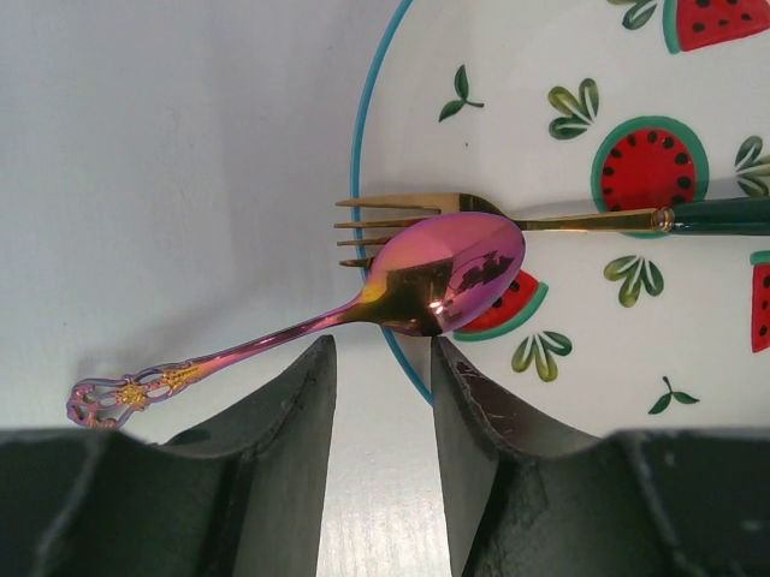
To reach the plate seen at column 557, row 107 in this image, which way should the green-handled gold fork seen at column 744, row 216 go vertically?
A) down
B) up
B)
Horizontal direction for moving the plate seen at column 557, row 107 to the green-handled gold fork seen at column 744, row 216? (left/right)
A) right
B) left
A)
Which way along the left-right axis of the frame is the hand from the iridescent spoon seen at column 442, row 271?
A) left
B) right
A)
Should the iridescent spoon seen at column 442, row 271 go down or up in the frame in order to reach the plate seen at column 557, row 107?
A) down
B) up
B)
